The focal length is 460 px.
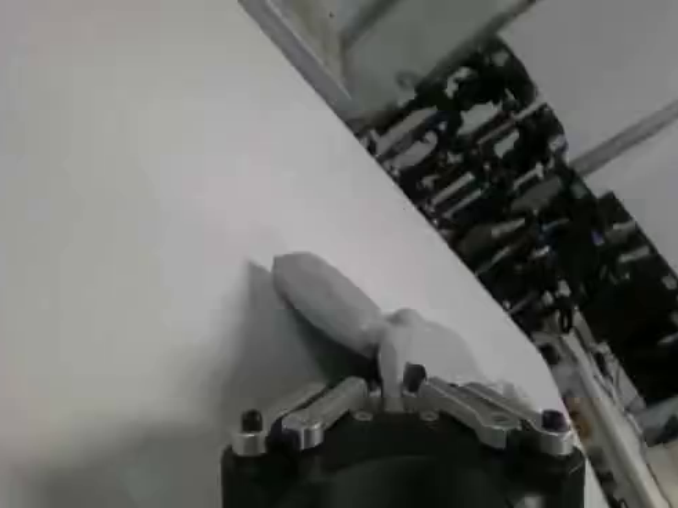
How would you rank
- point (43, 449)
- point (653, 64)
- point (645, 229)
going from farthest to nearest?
1. point (645, 229)
2. point (653, 64)
3. point (43, 449)

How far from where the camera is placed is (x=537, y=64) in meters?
1.531

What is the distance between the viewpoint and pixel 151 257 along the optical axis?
20.1 cm

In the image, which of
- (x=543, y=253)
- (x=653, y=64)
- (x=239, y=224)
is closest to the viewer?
(x=239, y=224)

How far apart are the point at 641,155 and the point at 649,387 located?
95.4 centimetres

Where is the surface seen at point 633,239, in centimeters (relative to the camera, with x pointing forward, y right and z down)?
(171.0, 114.4, -5.7)

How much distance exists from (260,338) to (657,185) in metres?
2.233

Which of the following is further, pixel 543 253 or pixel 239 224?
pixel 543 253

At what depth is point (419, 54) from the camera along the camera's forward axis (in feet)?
2.799

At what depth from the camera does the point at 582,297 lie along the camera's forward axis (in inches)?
69.28

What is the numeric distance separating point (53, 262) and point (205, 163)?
0.125 m

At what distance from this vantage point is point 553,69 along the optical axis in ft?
5.089

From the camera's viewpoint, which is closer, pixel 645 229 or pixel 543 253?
pixel 543 253

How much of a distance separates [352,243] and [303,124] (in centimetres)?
13.5

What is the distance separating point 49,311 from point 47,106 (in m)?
0.098

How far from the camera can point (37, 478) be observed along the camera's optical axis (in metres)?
0.127

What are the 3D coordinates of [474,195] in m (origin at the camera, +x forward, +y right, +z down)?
(1.428, 0.430, -0.186)

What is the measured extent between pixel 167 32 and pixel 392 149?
82.9 cm

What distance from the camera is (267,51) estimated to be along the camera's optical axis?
1.551 ft

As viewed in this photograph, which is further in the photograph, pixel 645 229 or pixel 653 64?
pixel 645 229

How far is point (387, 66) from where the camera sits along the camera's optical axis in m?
0.921

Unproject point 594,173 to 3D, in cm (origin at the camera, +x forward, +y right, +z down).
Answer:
(185.7, 107.2, -33.9)

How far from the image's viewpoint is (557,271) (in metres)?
1.557
